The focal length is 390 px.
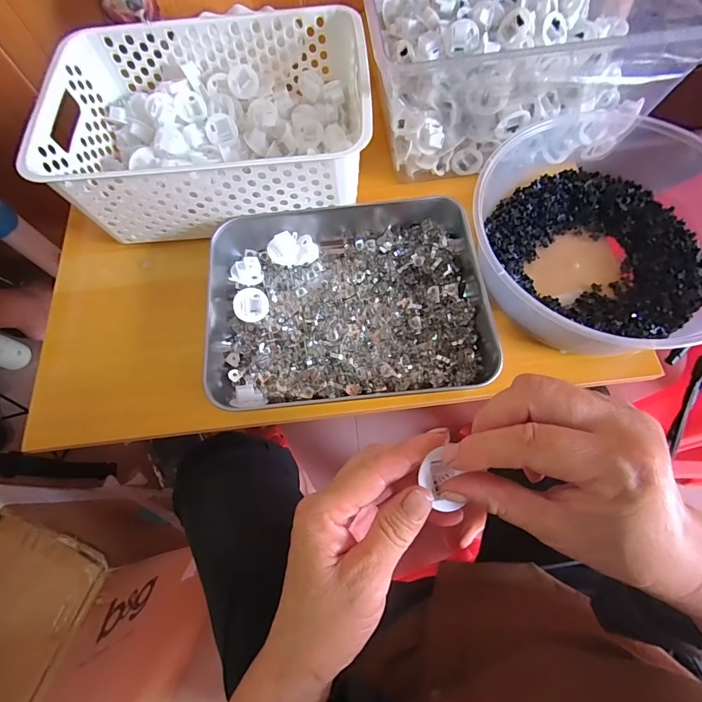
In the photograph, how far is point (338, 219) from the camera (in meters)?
0.412

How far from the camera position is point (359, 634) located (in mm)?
178

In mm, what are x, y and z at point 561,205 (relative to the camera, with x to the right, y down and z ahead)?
(223, -154, 409)

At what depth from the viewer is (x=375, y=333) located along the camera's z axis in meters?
0.379

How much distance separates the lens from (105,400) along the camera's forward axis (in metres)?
0.385

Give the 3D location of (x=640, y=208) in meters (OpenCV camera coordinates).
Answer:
(0.298, -0.147, 0.399)

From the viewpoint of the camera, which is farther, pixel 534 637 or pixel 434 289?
pixel 434 289

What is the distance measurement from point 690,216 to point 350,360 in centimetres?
47.5

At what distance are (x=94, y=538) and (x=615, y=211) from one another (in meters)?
0.643

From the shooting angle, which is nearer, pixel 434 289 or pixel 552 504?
pixel 552 504

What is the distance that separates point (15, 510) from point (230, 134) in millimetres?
454

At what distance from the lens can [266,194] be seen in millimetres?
363

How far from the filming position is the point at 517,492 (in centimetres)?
18.4

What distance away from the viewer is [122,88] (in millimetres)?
446

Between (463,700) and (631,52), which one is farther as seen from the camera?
(631,52)

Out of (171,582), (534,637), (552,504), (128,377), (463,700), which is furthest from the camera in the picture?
(171,582)

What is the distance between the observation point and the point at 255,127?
16.97 inches

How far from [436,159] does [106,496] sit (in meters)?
0.645

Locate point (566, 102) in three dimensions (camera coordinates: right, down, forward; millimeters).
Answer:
(217, -250, 390)

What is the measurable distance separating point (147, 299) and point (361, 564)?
14.34 inches

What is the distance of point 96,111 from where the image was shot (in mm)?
431

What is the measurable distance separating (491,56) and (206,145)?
30.7cm

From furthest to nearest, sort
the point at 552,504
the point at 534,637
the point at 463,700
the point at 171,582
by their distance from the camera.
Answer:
1. the point at 171,582
2. the point at 534,637
3. the point at 463,700
4. the point at 552,504
